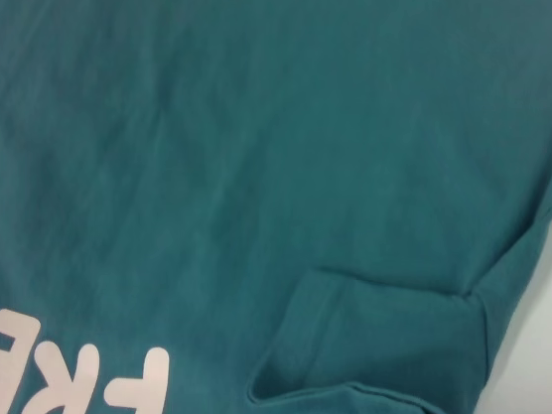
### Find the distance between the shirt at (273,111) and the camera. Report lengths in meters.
roughly 0.341 meters

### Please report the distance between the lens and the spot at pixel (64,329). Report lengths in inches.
roughly 12.2 inches

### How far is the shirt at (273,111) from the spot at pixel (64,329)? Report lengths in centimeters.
roughly 15.9 centimeters

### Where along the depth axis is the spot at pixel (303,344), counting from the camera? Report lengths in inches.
roughly 10.9 inches

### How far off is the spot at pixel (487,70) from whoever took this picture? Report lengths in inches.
roughly 12.6 inches

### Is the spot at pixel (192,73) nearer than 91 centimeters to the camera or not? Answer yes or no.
yes

